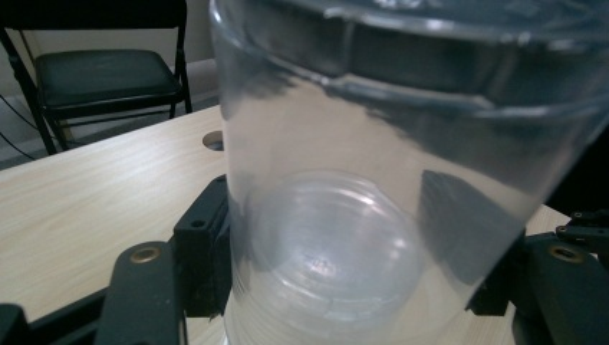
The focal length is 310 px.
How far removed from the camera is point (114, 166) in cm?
35.4

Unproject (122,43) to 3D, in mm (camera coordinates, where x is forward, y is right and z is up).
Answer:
(1309, -770, 546)

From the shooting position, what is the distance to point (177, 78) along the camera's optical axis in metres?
1.074

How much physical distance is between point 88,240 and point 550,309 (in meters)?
0.325

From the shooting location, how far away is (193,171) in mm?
366

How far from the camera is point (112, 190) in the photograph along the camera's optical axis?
32.5cm

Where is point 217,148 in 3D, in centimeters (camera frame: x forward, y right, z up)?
(40.9, -11.4, 3.2)

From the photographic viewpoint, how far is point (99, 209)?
30.4 cm

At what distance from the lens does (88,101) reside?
2.895 feet

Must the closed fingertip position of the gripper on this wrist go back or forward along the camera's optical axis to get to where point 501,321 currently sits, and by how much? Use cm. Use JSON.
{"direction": "forward", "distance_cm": 16.3}

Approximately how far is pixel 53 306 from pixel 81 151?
0.651 feet

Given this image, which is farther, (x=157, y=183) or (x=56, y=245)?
(x=157, y=183)

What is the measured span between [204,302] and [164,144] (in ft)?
1.203

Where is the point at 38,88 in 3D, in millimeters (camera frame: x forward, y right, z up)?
(894, -771, 244)

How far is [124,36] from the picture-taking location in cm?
129.8

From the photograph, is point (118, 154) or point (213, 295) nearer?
point (213, 295)

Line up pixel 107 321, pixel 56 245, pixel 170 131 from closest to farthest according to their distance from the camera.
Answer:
pixel 107 321 < pixel 56 245 < pixel 170 131

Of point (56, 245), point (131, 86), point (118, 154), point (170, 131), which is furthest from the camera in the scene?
point (131, 86)

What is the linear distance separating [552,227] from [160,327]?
0.477m

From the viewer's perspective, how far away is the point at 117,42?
128.7 cm

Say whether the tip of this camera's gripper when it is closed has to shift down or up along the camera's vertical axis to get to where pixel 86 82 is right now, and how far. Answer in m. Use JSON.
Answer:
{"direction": "up", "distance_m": 0.280}

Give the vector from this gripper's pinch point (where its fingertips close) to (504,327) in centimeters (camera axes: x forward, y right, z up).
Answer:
(15.9, 16.7, -12.9)

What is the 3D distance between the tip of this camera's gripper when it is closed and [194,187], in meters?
0.269

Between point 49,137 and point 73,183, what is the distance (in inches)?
31.12

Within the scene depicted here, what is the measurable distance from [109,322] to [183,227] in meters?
0.024

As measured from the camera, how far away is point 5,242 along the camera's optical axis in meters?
0.263

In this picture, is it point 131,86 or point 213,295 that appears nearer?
point 213,295
